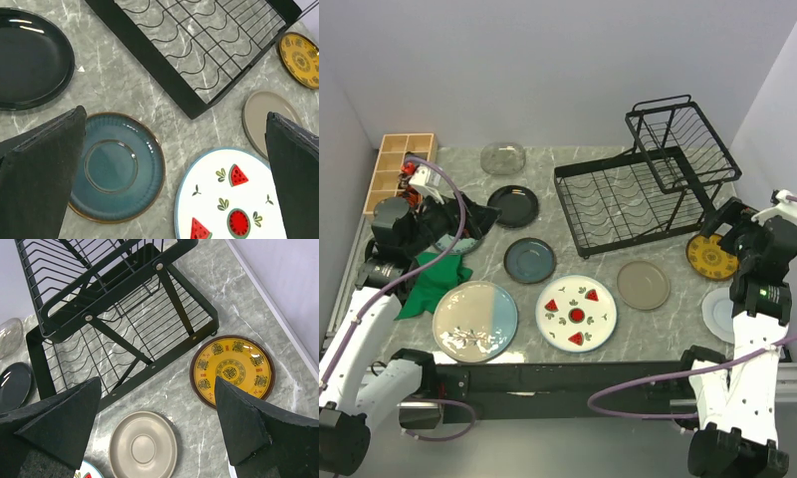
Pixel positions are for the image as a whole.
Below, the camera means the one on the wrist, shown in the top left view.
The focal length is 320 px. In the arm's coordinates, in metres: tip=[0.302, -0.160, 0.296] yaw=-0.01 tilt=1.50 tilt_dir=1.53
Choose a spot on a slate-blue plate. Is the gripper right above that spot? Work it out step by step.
Slate-blue plate: at (114, 164)
Where the gripper would land: (66, 222)
Offset right in the image ≈ 0.042 m
Offset up in the image ≈ 0.072 m
Image right, in the arm's axes = (cos(yaw), sin(yaw)) = (cos(-0.01), sin(-0.01)) = (1.000, -0.010)
Image up, in the arm's axes = (-sin(yaw), cos(yaw)) = (0.010, 1.000)
Move = offset right · image right + offset up · image up = 0.042 · (1.000, -0.010) + 0.072 · (0.010, 1.000) = (0.043, 0.072) m
Target = tip + move = (0.302, -0.160) + (0.043, 0.072) = (0.345, -0.088) m
Distance to move = √(0.043² + 0.072²) = 0.084 m
Lined up (within 0.02 m)? 0.084 ≥ 0.02, so no
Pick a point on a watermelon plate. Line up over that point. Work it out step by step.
Watermelon plate: at (232, 214)
Where the gripper would land: (66, 222)
Offset right in the image ≈ 0.223 m
Offset up in the image ≈ 0.032 m
Image right, in the arm's axes = (cos(yaw), sin(yaw)) = (cos(-0.01), sin(-0.01)) = (1.000, -0.010)
Image up, in the arm's axes = (-sin(yaw), cos(yaw)) = (0.010, 1.000)
Move = offset right · image right + offset up · image up = 0.223 · (1.000, -0.010) + 0.032 · (0.010, 1.000) = (0.223, 0.030) m
Target = tip + move = (0.302, -0.160) + (0.223, 0.030) = (0.525, -0.130) m
Distance to move = √(0.223² + 0.030²) = 0.225 m
Lined up to begin with (within 0.02 m)? 0.225 ≥ 0.02, so no
